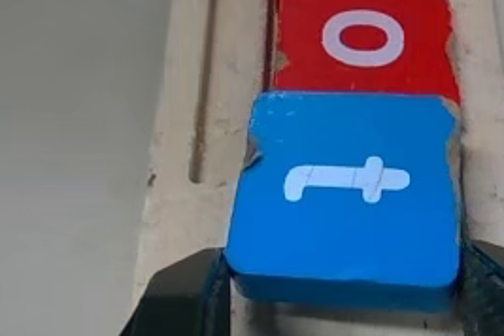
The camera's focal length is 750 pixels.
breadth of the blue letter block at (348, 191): 1.1 inches
